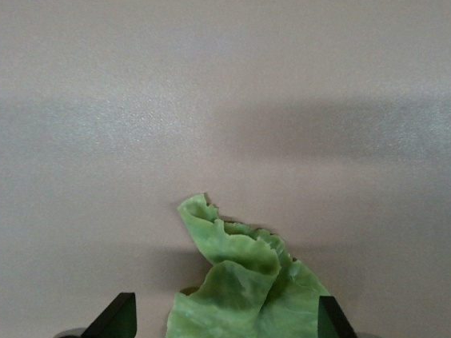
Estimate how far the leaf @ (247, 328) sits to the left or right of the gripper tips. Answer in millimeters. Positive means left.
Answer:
-10
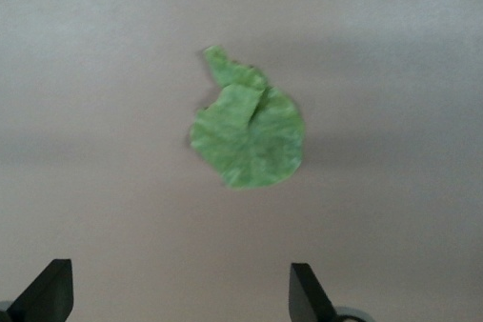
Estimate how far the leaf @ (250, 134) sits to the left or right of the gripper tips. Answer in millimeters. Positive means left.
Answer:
-55
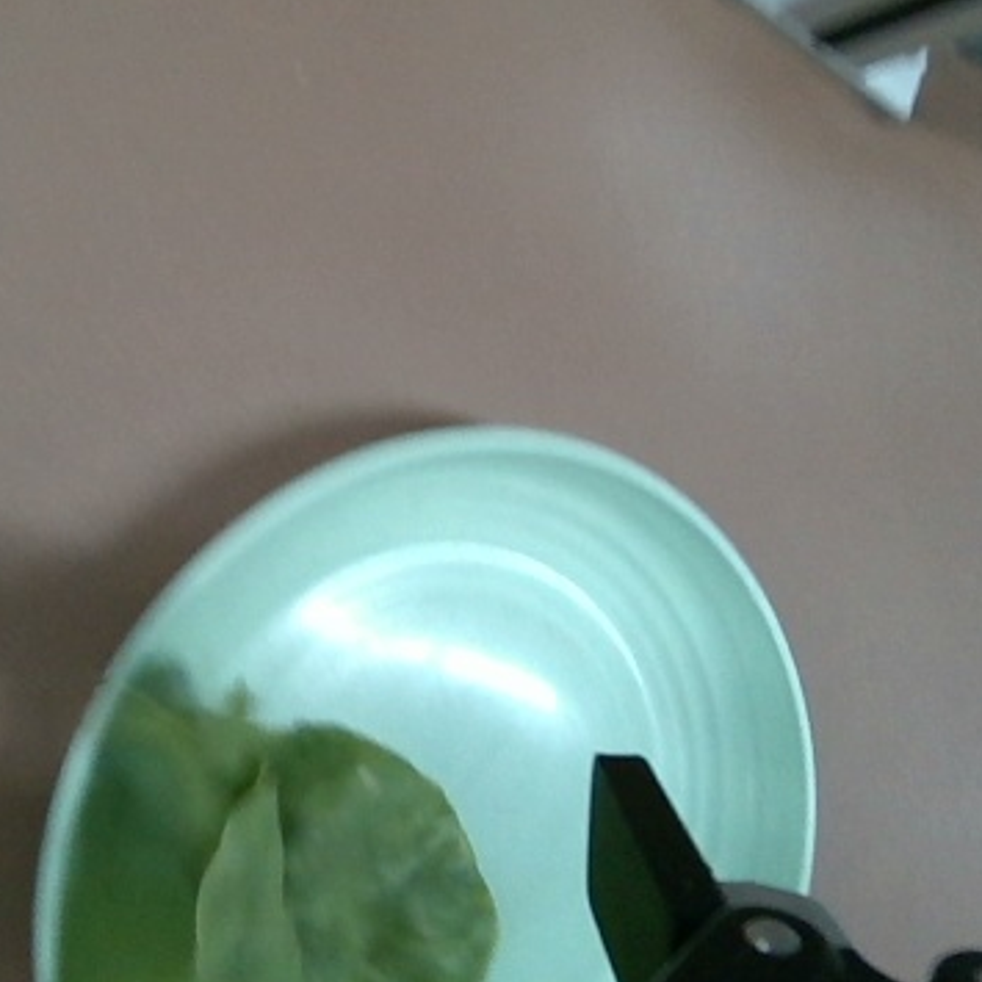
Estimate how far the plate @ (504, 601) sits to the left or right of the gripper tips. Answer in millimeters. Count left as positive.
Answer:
-50
